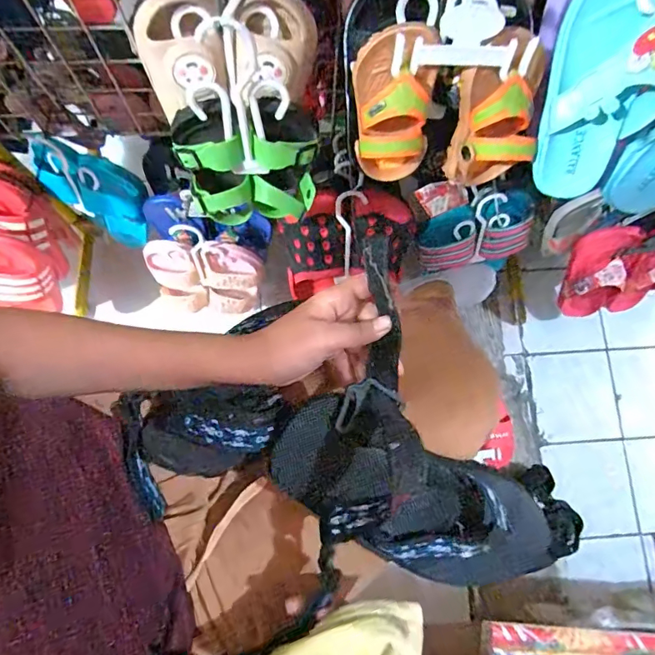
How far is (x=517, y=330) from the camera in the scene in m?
1.09

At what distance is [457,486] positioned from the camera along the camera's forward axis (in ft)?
1.17

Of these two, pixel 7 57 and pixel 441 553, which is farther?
pixel 7 57

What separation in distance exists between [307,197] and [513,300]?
71.0 centimetres

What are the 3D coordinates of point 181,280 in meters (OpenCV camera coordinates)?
(-0.250, -0.081, 0.801)

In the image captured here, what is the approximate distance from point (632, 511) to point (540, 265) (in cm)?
58.0

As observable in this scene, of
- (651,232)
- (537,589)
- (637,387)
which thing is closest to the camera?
(651,232)

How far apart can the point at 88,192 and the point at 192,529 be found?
1.954ft

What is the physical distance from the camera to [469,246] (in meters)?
0.81

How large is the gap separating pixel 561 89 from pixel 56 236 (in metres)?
0.84

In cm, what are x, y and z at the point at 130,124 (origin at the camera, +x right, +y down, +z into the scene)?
(-32.2, -33.1, 76.5)

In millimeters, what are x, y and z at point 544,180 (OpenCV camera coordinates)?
(201, -136, 434)

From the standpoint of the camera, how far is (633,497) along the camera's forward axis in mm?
1040

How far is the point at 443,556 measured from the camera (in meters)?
0.37

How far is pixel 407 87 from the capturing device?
39.4 cm

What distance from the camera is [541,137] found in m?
0.41

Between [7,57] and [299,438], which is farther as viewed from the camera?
[7,57]

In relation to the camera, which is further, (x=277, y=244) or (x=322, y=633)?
(x=277, y=244)

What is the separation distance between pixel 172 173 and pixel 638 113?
63.3 cm

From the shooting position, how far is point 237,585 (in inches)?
14.54

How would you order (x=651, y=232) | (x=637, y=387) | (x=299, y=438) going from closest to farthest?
(x=299, y=438) → (x=651, y=232) → (x=637, y=387)

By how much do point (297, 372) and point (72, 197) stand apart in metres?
0.65

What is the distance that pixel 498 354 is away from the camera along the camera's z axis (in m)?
1.05
